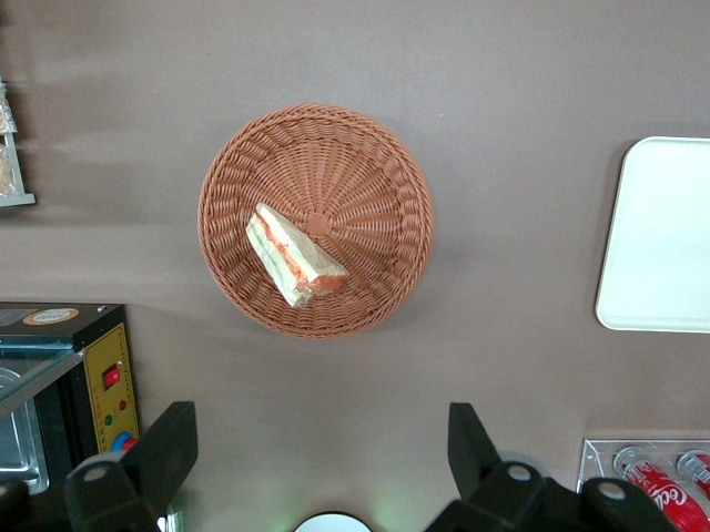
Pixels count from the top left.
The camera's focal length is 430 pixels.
From this vantage point, how far off is point (205, 226)? Answer: Estimated at 53.7 centimetres.
Tell me the distance between the camera and point (444, 401). Answer: It's about 65.3 centimetres away.
Camera-to-point (660, 137) range? Answer: 54.6 centimetres or so.
Is distance camera to point (570, 224) smaller than 100 centimetres? (Y/N) Answer: Y.
What is the depth value of point (546, 125)? Answer: 55.0 centimetres or so.
For this image, determine the depth of point (421, 106). Answer: I'd estimate 54.6 centimetres.
Guess how far point (475, 294) is from the lens. Answer: Roughly 60.9 centimetres.
Report the point-to-point distance between point (444, 401) and point (570, 224). Answer: ~31.4 centimetres
